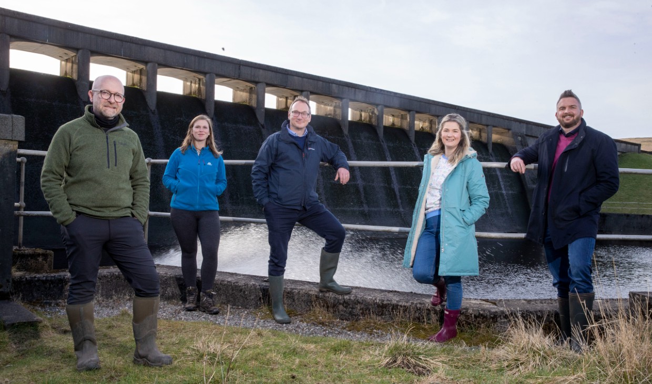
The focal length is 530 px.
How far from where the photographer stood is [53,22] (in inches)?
523

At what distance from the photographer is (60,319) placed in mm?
3369

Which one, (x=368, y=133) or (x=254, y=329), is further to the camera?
(x=368, y=133)

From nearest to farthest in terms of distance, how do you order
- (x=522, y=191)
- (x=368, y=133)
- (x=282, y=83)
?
(x=282, y=83) < (x=368, y=133) < (x=522, y=191)

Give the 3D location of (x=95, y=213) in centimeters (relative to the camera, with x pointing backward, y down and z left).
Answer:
(-253, 10, 110)

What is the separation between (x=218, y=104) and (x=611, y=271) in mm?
12153

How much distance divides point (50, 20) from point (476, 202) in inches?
530

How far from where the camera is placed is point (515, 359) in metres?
2.56

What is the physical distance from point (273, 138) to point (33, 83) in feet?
38.8

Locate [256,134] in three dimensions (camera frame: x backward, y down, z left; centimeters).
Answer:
(-1700, -183, 224)

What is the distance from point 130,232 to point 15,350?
2.91ft

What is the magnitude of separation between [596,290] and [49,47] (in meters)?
13.9

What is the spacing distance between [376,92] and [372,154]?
3464 mm

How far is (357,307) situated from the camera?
3.64 meters

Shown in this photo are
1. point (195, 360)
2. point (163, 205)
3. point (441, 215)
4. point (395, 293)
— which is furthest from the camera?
point (163, 205)

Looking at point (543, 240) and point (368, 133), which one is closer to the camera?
point (543, 240)

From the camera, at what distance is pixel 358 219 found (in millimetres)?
17719

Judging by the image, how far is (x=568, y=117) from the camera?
120 inches

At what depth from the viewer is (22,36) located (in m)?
12.8

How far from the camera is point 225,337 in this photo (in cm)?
305

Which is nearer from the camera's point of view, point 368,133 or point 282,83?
point 282,83

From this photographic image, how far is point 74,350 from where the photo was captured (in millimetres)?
2688

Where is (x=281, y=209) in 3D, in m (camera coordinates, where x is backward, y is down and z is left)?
(-3.60, 0.12, 0.30)
